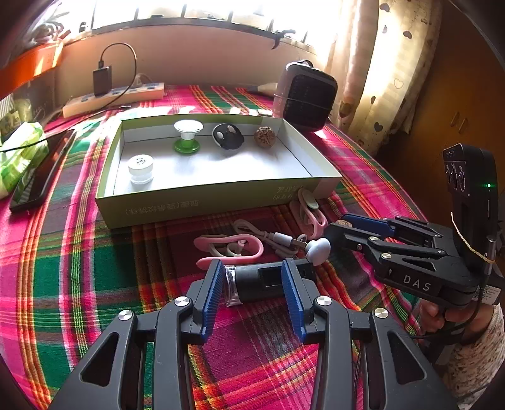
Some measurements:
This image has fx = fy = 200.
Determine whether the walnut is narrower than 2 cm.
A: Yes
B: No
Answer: B
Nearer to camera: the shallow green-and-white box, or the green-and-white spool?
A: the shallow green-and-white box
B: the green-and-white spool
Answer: A
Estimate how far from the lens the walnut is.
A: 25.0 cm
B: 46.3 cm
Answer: A
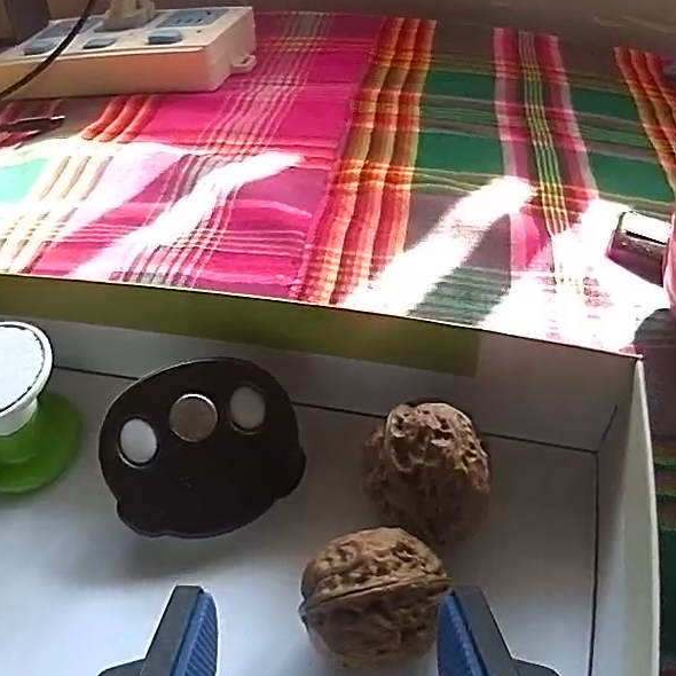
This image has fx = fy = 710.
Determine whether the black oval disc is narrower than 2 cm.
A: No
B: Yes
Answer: A
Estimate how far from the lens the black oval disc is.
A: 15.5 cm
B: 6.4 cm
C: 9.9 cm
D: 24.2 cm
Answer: A
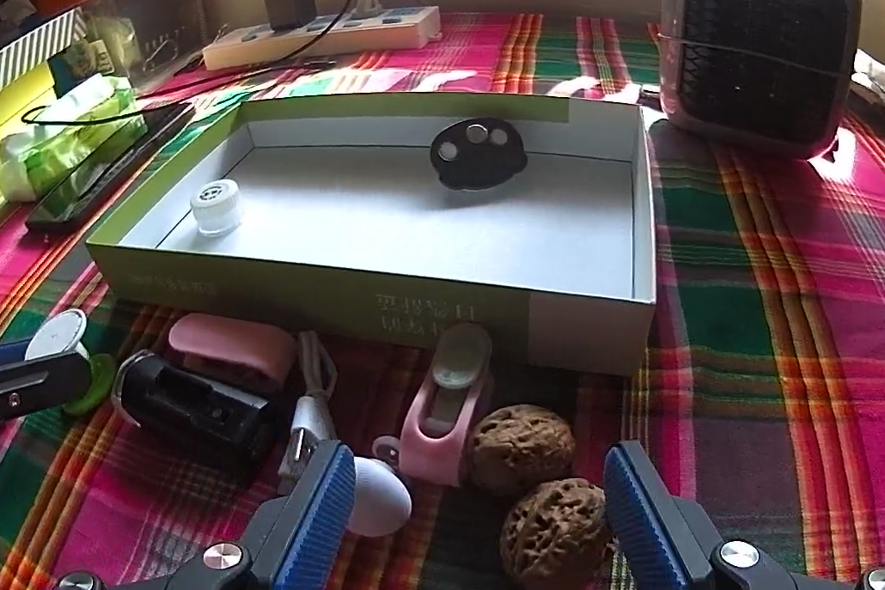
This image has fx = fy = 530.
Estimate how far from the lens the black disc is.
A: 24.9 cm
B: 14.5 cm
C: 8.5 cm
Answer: A
